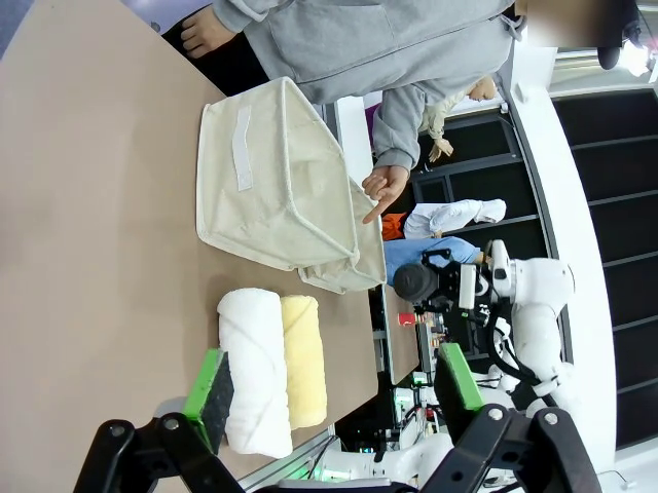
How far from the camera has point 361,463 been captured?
0.948 meters

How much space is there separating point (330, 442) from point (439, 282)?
64.2 centimetres

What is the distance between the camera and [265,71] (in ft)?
2.261

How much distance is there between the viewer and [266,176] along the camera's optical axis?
443 millimetres

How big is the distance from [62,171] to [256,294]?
271 millimetres

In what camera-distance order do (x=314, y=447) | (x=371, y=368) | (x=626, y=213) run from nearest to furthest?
(x=314, y=447)
(x=371, y=368)
(x=626, y=213)

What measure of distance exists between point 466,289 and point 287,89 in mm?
439

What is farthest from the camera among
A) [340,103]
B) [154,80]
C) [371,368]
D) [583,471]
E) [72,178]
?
[340,103]

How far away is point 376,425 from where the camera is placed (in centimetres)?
190.3

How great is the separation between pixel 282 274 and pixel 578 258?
3.692 metres

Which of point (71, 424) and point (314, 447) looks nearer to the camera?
point (71, 424)

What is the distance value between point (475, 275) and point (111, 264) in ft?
1.827

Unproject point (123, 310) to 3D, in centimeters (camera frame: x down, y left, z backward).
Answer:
(5.7, 20.0, -32.4)

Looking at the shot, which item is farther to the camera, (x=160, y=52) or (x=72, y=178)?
(x=160, y=52)

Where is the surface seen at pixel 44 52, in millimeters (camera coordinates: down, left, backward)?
(-191, 272, -244)

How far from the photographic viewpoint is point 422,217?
297.2 cm

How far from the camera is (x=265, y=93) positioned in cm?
47.7

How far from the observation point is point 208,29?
1.711 ft

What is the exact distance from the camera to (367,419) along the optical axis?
1924mm

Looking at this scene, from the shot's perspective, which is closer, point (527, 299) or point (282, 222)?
point (282, 222)

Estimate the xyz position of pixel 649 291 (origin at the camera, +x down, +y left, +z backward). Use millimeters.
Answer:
(408, -3356, -2853)

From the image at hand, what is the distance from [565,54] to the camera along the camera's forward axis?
3.232 m

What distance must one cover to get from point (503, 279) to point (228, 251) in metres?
0.477
